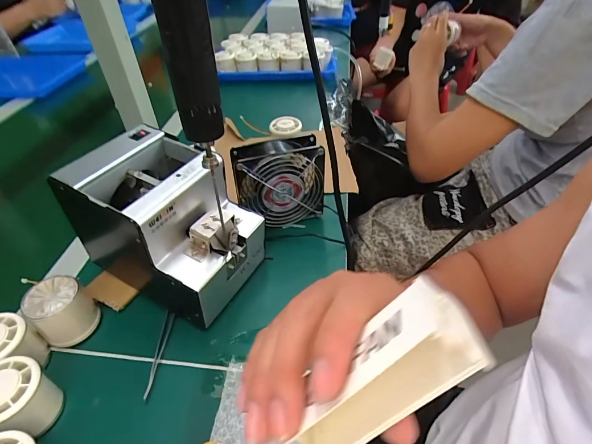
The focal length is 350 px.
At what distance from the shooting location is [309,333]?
15.4cm

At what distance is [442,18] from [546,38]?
34.5cm

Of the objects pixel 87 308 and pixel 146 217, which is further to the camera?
pixel 87 308

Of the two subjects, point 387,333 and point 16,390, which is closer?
point 387,333

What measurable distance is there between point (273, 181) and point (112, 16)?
317 mm

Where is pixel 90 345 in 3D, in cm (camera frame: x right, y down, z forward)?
(-22.6, 13.6, 38.2)

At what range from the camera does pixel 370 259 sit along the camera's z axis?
828 mm

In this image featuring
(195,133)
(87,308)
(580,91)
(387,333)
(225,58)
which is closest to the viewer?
(387,333)

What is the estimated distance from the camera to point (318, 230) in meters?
0.514

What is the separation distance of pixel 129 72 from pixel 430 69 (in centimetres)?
57.8

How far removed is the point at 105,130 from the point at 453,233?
49.91 inches

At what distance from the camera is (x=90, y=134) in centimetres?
133.0

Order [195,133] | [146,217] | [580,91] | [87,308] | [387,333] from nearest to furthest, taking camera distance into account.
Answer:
[387,333]
[195,133]
[146,217]
[87,308]
[580,91]

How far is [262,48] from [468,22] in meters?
0.522

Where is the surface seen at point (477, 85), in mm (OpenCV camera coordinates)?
(277, -208, 541)

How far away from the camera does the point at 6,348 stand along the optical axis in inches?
12.66

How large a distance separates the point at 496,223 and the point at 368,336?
0.679 m

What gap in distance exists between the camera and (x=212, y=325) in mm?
393

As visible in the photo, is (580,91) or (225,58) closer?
(580,91)

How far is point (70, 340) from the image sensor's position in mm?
376

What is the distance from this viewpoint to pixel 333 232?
0.511 m

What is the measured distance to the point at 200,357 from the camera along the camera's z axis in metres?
0.369

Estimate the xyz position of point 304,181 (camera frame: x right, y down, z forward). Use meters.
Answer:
(0.011, -0.054, 0.478)
